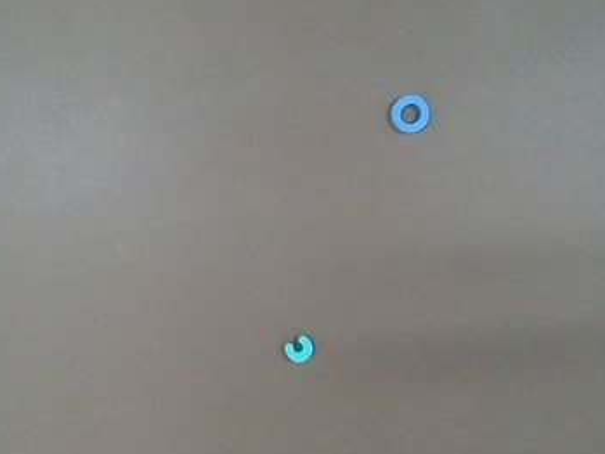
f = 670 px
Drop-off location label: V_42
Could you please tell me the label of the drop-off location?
The drop-off location is labelled V_42.

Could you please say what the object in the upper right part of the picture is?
A blue ring

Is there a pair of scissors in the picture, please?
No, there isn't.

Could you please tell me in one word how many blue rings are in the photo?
One

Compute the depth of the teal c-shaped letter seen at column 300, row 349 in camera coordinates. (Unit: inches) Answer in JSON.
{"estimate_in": 24.3}

